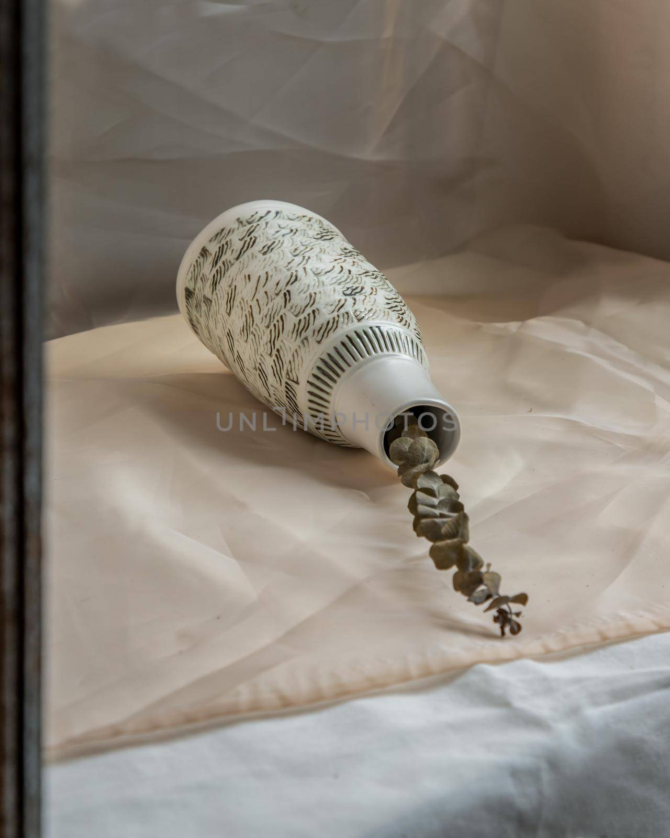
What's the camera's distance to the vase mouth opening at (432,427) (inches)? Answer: 33.3
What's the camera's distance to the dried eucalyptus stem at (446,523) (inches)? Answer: 29.1
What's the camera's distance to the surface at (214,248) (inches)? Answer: 36.9
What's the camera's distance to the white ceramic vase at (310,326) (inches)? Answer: 33.8
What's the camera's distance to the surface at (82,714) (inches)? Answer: 25.6
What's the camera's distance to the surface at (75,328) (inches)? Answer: 45.6
